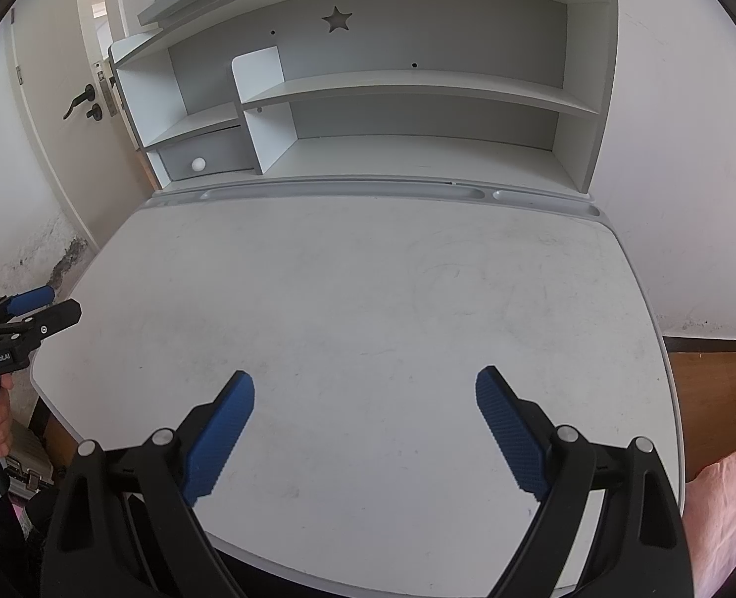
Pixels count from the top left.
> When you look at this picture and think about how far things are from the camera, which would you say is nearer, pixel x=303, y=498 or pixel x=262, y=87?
Pixel x=303, y=498
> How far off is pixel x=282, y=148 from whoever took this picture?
0.480 m
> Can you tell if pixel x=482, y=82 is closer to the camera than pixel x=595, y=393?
No
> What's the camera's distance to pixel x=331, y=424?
0.191 m
